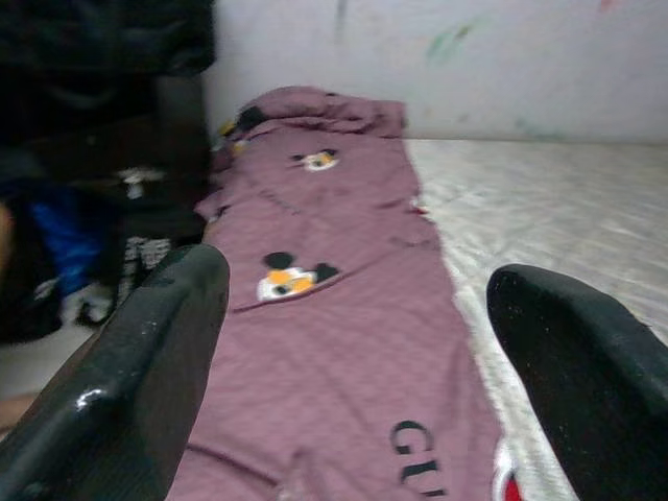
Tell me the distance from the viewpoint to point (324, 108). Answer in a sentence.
It's roughly 123 centimeters from the lens.

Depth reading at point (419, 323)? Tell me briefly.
Estimated at 61 centimeters.

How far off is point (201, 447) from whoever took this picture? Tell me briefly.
44 centimeters from the camera.

